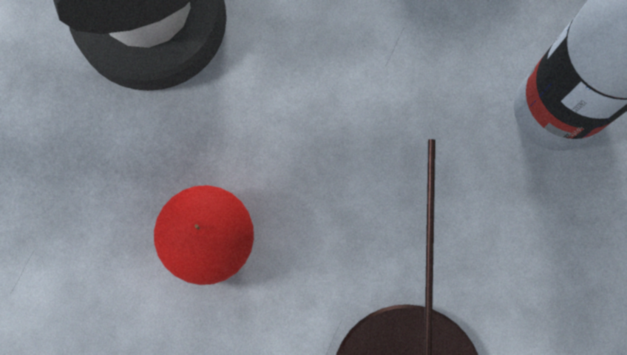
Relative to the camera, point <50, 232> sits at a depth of 68.5 cm.
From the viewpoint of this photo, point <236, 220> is 62.5 cm away.
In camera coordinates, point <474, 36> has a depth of 72.5 cm.
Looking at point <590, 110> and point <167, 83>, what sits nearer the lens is point <590, 110>.
